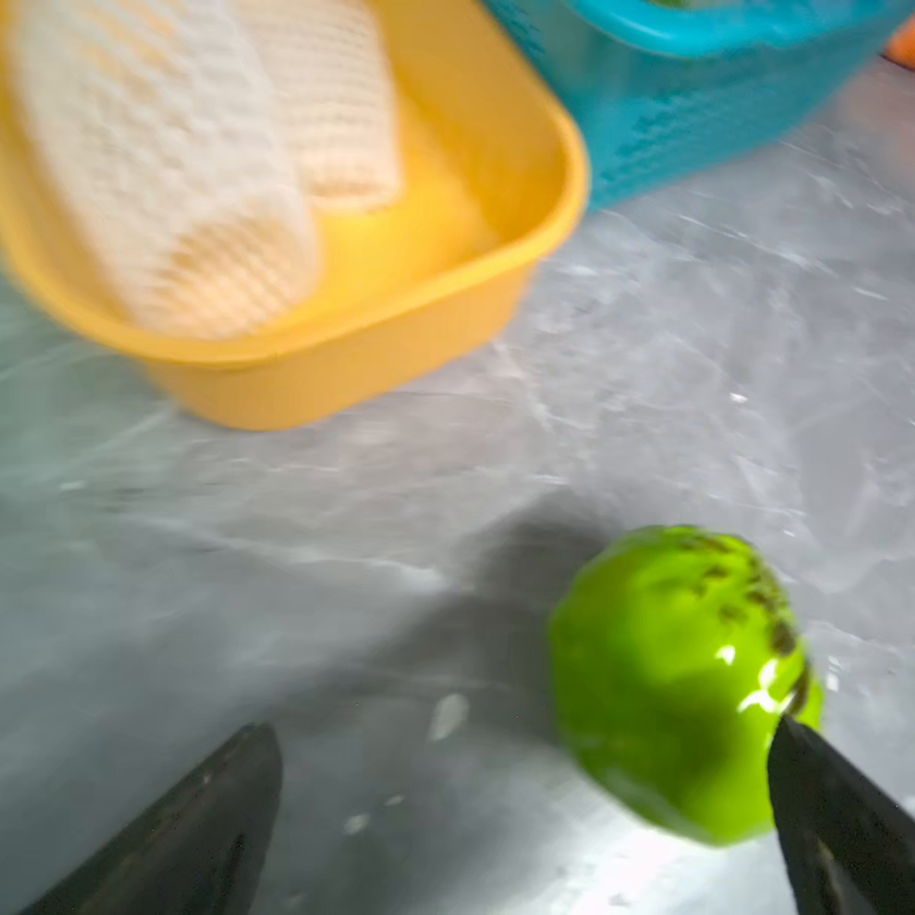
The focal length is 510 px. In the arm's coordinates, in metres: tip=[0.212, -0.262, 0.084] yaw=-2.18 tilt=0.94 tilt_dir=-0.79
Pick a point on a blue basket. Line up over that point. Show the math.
Blue basket: at (682, 87)
Spot straight below the gripper: (478, 740)
Error right in the picture ~ 0.060 m
Error up in the picture ~ 0.210 m
Picture right, in the arm's axes = (cos(yaw), sin(yaw)) = (cos(-2.18), sin(-2.18)) = (-0.572, -0.820)
Picture up, in the arm's axes = (-sin(yaw), cos(yaw)) = (0.820, -0.572)
Move = error right * picture right + error up * picture up = 0.060 * (-0.572, -0.820) + 0.210 * (0.820, -0.572) = (0.138, -0.169) m
New position = tip + move = (0.212, -0.262) + (0.138, -0.169) = (0.350, -0.431) m
Length of the move = sqrt(0.138**2 + (-0.169)**2) = 0.218 m
Lined up already (within 0.02 m)? 0.218 >= 0.02, so no
